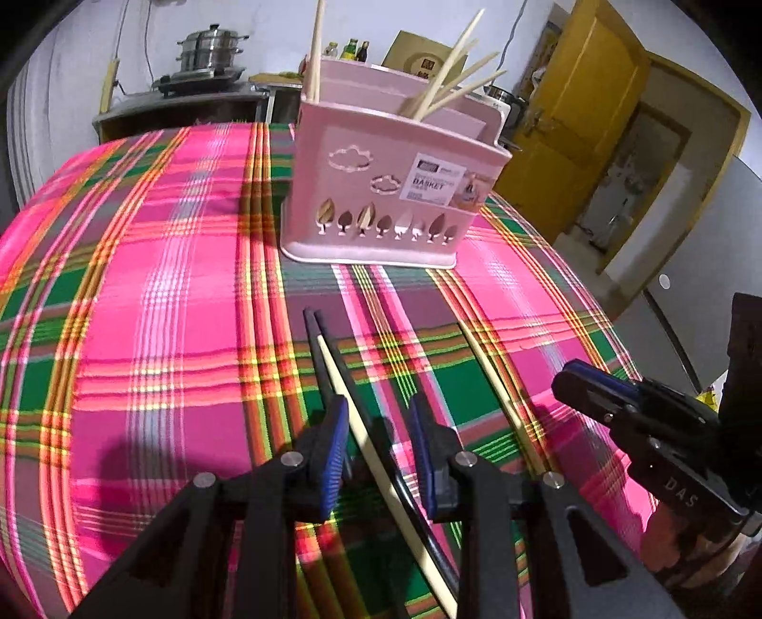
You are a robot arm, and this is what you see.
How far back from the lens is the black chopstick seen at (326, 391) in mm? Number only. 143
